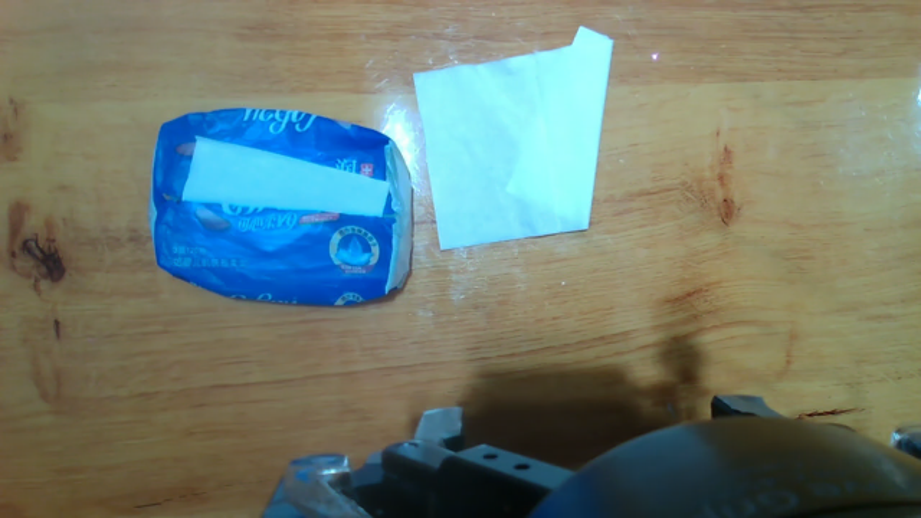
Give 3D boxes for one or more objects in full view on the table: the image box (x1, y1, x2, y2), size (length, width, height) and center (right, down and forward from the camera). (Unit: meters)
blue tissue pack: [150, 108, 412, 305], [0.148, 0.114, 0.046], [-0.105, -0.031, 0.405] m

